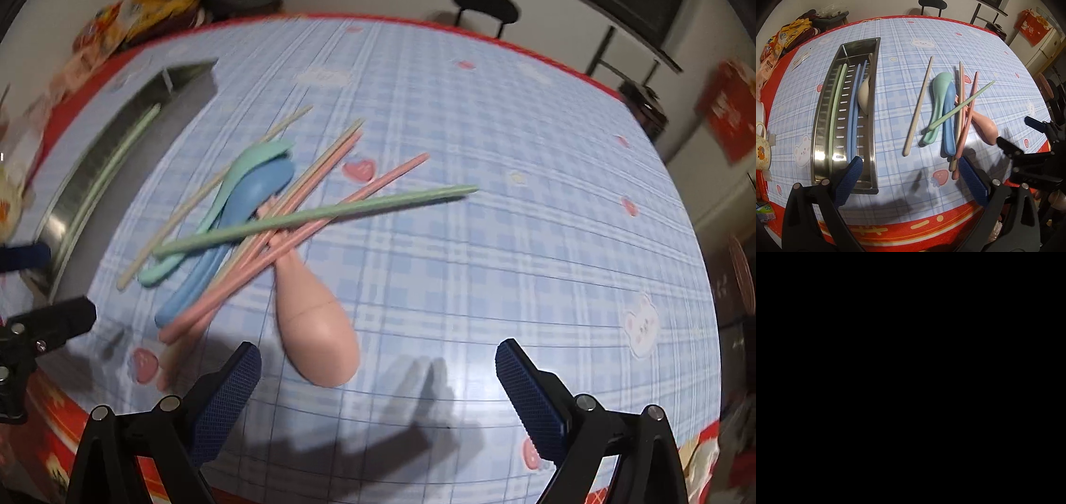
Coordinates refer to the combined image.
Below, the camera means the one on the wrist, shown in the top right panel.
What distance is the cream spoon seen at (863, 94) from the camera at?
(A) 25.6 centimeters (B) 6.6 centimeters (C) 10.3 centimeters (D) 16.3 centimeters
Answer: D
Based on this photo, what's the distance between the pink spoon seen at (986, 128) and the blue spoon seen at (949, 120)?
(A) 6.9 centimeters (B) 11.9 centimeters
Answer: A
Under 30 centimeters from the camera, the pink spoon seen at (986, 128)?
(A) Yes (B) No
Answer: A
How much is the distance from the point at (960, 99) to the steel perforated tray seen at (820, 116)?
(A) 66.5 centimeters (B) 23.4 centimeters (C) 39.4 centimeters (D) 13.8 centimeters
Answer: B
Length of the straight line joining the cream chopstick seen at (919, 104) and the mint spoon seen at (939, 100)?
(A) 3.4 centimeters (B) 7.3 centimeters
Answer: A
Estimate how far from the lens the point at (960, 99) is.
(A) 10.0 centimeters (B) 5.0 centimeters (C) 19.7 centimeters (D) 38.9 centimeters
Answer: C
7.4 centimeters: is the steel perforated tray seen at (820, 116) farther than that from the camera?
(A) No (B) Yes
Answer: B
